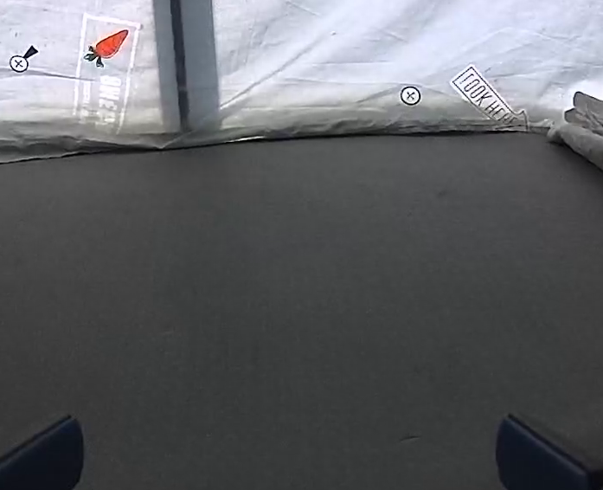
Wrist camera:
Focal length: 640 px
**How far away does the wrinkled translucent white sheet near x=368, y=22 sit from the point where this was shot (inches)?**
Somewhere near 33.4 inches.

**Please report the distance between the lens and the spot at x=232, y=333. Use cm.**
Estimated at 55.0 centimetres.

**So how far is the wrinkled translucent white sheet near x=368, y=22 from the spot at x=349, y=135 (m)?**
Close to 0.166 metres.

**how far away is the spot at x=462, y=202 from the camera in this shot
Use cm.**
The spot at x=462, y=202 sits about 74.2 centimetres away.

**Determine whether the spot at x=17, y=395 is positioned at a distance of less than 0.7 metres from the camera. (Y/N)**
Y

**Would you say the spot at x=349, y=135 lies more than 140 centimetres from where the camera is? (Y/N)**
N

